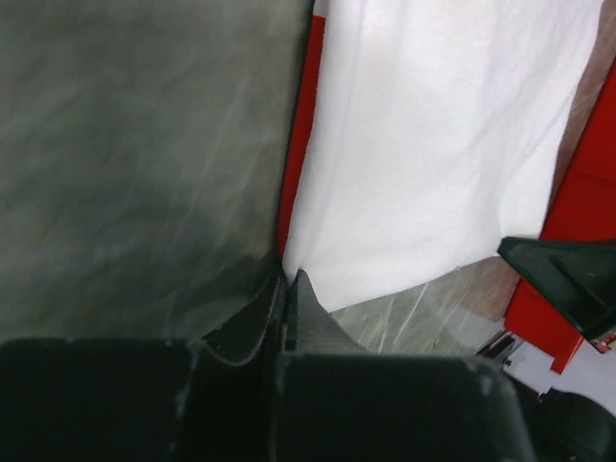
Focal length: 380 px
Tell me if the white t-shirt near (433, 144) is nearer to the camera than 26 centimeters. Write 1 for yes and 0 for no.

1

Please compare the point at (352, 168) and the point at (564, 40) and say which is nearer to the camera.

the point at (352, 168)

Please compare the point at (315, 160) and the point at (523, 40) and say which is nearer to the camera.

the point at (315, 160)

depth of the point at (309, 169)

13.3 centimeters

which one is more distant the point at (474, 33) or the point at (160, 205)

the point at (474, 33)

